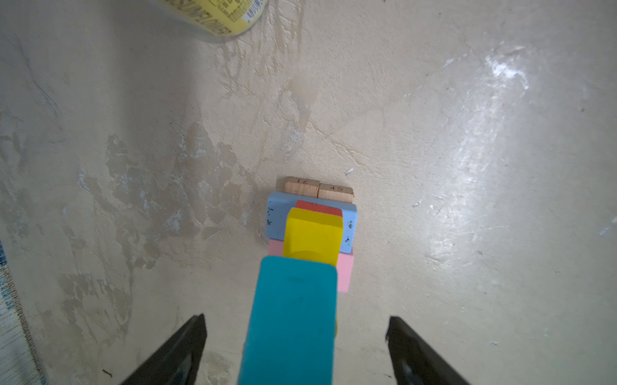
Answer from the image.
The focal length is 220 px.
In the tool frame, the tower at 313,234 is offset from the fingertips by 1.0 centimeters to the right, 1.6 centimeters up and 3.0 centimeters forward.
